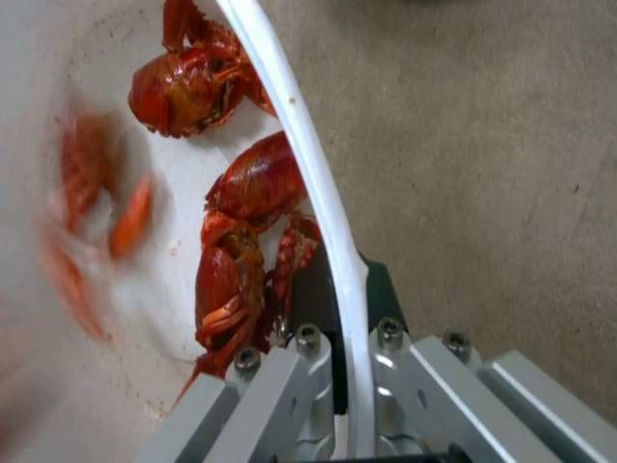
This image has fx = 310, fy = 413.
Roughly how far is the spot at pixel <480, 154> from the spot at pixel <472, 272> in the actual scene?
1: 7.7in
2: 13.7in
1: 7.7in
Give the depth of the spot at pixel <520, 262> relative to the camera.
1: 53.0in
2: 26.2in
2: 26.2in
From the viewpoint of this shot, is the spot at pixel <491, 90> under 40in away?
1: Yes
2: No
1: Yes
Can you tell if the spot at pixel <572, 154> is more than 40in away from the camera?
1: Yes
2: No
2: No
Looking at this photo, what's the depth of the spot at pixel <480, 154>?
1: 7.8in
2: 26.8in
3: 17.7in
4: 11.7in
2: 26.8in
please estimate depth for the spot at pixel <350, 110>
1: 30.4in
2: 47.4in
1: 30.4in
